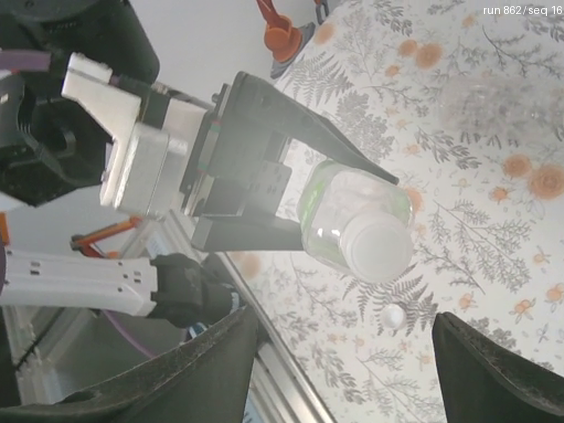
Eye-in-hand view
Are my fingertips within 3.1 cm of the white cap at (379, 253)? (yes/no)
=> no
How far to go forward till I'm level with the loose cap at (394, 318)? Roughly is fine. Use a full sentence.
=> Along where the gripper points, the separation between its tips and the loose cap at (394, 318) is 21 cm.
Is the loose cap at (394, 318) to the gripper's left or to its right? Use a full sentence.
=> In the photo, the loose cap at (394, 318) is found to the right of the gripper.
